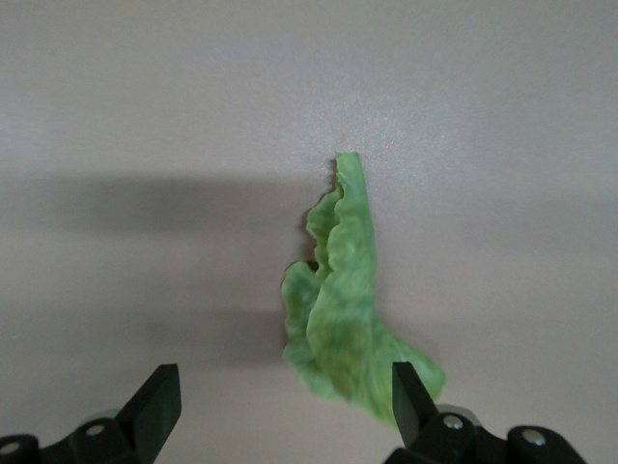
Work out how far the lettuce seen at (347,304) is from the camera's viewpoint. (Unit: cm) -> 19.0 centimeters
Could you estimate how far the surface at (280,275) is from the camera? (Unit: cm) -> 21.0 centimeters
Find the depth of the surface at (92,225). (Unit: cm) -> 20.0 centimeters
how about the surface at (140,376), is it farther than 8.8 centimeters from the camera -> Yep
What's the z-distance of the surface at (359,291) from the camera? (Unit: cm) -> 19.1 centimeters
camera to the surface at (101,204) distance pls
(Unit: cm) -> 19.8 centimeters
